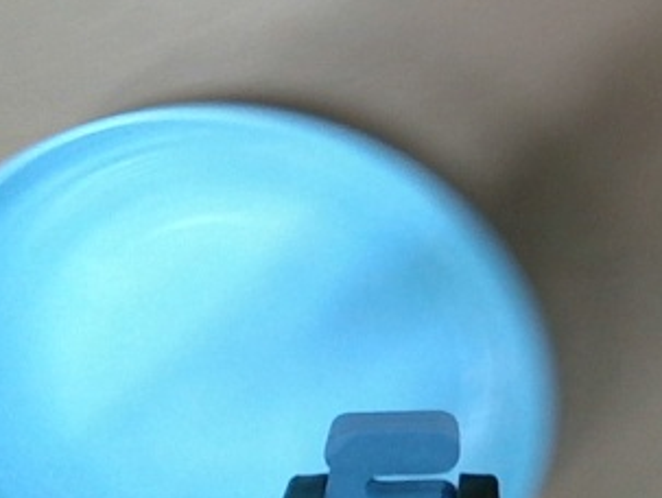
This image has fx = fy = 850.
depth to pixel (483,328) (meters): 0.26
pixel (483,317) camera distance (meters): 0.26
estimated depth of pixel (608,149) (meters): 0.25
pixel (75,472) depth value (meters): 0.30
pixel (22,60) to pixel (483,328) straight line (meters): 0.16
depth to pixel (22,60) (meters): 0.26
